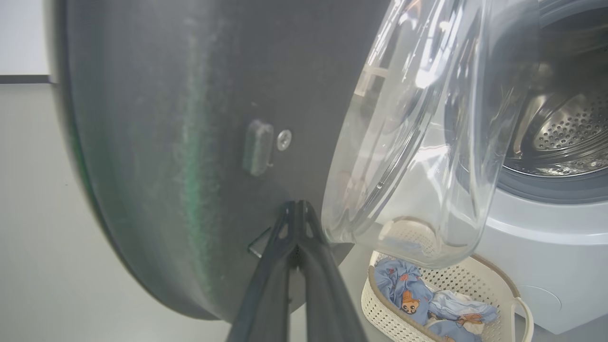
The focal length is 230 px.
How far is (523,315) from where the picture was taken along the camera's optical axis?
1.321 ft

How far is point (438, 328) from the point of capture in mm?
439

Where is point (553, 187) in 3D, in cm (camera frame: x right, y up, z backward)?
(44.4, -3.9, -39.2)

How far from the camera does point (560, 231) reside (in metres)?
0.408

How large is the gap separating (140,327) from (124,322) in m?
0.031

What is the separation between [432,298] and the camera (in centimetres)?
49.9

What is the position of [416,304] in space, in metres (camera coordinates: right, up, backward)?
(0.231, -0.280, -0.465)

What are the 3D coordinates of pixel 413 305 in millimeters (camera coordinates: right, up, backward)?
(223, -280, -463)

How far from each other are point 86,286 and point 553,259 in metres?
0.902

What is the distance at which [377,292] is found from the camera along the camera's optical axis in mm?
420

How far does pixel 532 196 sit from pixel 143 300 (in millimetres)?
780

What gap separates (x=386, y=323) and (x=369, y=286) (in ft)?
0.268

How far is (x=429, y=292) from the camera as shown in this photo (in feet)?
1.621

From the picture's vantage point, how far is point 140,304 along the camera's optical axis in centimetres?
46.2

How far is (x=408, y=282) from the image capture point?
502 millimetres

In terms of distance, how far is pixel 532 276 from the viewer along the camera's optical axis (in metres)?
0.459

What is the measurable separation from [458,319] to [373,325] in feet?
0.551

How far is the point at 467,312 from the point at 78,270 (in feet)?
2.529
